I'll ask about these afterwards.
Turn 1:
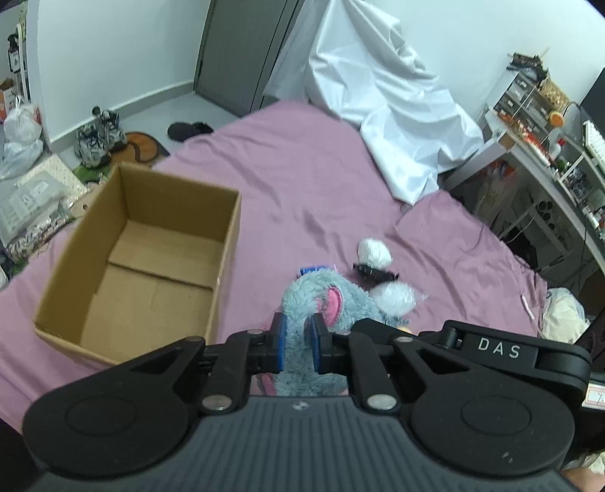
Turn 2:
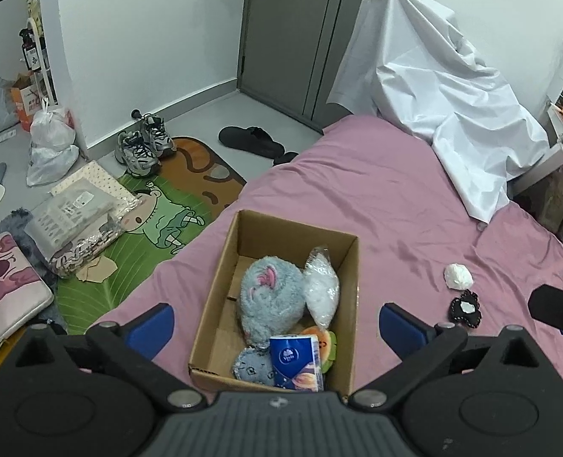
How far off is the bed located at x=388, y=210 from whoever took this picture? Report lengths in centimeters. 52.7 centimetres
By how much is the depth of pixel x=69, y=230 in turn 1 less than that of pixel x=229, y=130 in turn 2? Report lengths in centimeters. 100.7 centimetres
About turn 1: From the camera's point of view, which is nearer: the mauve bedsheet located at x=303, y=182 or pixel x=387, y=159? The mauve bedsheet located at x=303, y=182
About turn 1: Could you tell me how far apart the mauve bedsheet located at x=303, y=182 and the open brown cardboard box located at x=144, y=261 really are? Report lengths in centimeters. 27.8 centimetres
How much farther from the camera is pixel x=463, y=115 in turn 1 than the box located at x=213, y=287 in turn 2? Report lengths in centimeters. 31.0 centimetres
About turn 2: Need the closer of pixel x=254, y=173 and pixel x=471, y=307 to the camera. Pixel x=471, y=307
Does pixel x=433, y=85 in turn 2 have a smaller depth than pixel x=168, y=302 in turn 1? No
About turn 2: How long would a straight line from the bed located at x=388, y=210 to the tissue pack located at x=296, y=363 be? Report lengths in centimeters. 32.8 centimetres
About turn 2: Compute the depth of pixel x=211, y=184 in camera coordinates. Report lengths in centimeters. 111.6 centimetres
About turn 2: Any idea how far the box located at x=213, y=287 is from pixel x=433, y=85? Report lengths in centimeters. 77.9 centimetres
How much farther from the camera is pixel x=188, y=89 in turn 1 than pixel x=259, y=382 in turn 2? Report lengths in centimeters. 100.6 centimetres
